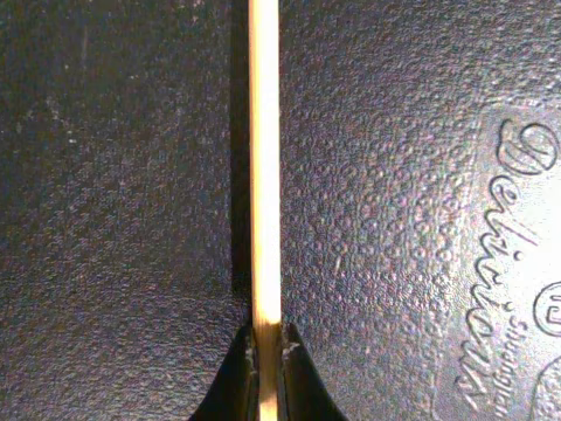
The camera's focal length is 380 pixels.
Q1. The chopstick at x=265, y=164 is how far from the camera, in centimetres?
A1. The camera is 9.6 centimetres from the chopstick at x=265, y=164.

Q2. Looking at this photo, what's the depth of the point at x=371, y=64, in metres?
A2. The point at x=371, y=64 sits about 0.099 metres away.

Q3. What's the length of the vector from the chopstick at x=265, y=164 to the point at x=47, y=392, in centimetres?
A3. I'd say 8.8 centimetres.

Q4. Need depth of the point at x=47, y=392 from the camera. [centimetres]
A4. I'd say 10.3 centimetres.

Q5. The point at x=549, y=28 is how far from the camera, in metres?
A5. It's roughly 0.097 metres from the lens.

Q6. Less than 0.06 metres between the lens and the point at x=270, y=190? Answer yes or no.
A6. No.

